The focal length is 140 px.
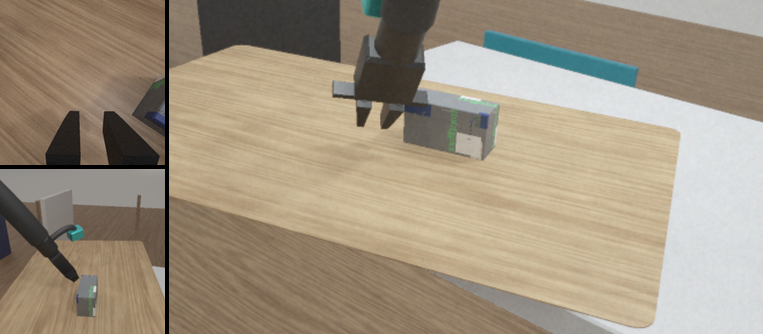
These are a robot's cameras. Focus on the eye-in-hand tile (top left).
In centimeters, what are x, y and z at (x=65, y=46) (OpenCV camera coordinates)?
(-1.8, -3.7, 14.6)

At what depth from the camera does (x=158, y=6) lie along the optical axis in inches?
5.67

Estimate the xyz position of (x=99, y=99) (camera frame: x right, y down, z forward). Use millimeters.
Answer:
(15, 16, 133)

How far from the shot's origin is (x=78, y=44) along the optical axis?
0.145 meters

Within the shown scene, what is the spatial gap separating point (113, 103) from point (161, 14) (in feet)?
0.316

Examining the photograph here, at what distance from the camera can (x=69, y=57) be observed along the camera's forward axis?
5.66 inches

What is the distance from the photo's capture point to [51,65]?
144 mm

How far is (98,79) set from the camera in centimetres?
13.7

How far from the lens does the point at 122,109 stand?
0.425 feet

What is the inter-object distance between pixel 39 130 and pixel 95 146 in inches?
2.14

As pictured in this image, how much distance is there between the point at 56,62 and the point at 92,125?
7.0 cm

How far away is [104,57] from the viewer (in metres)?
0.140

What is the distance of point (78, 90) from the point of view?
0.448ft

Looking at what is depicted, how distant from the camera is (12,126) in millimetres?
136

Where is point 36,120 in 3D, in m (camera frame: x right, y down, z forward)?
(-0.045, 0.036, 0.135)
